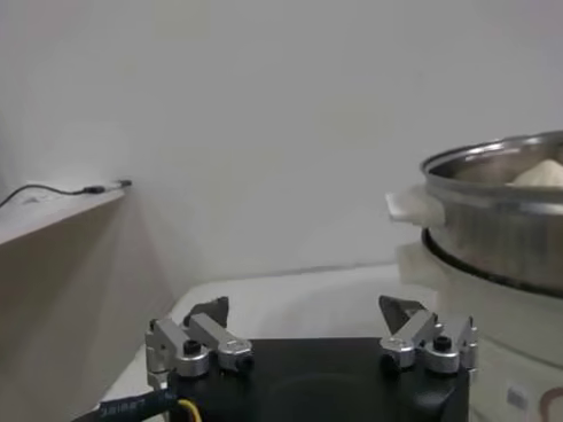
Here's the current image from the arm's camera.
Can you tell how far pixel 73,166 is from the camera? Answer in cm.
About 72.8 centimeters
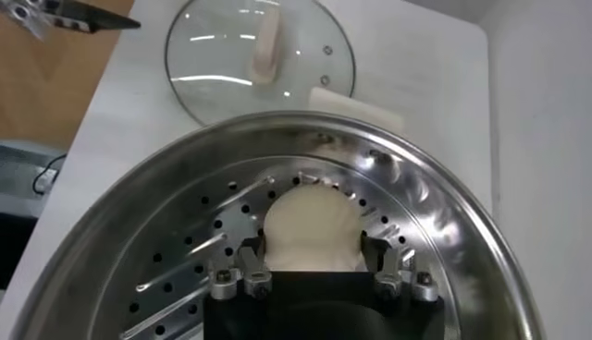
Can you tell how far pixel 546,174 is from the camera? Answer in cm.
About 40.9 centimeters
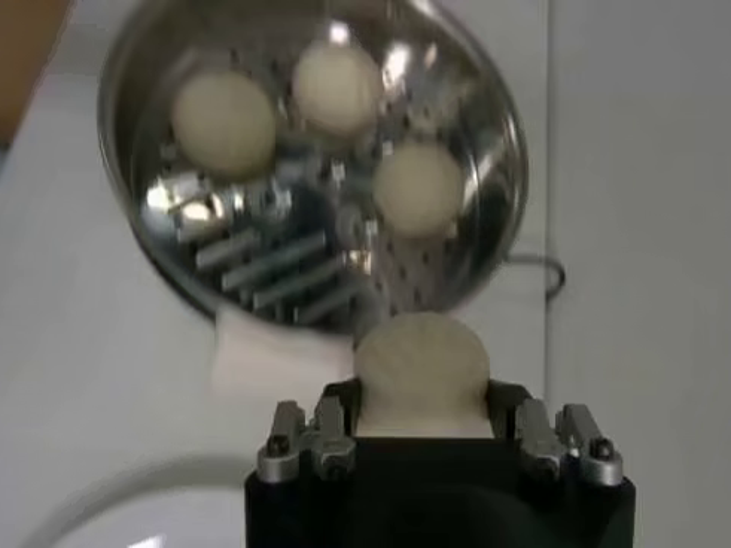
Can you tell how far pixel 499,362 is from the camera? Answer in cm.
About 56.5 centimeters
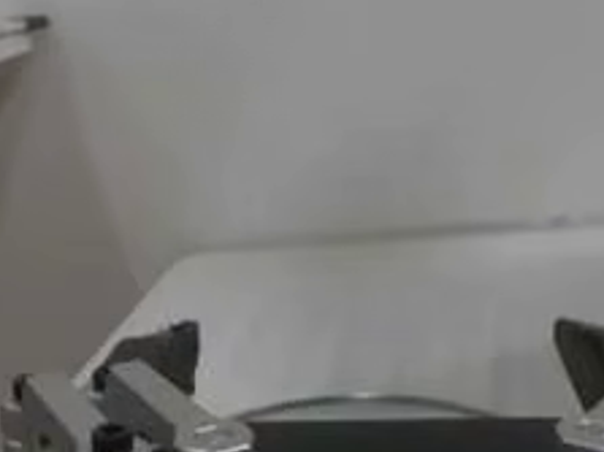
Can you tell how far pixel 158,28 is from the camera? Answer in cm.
About 73.4 centimeters
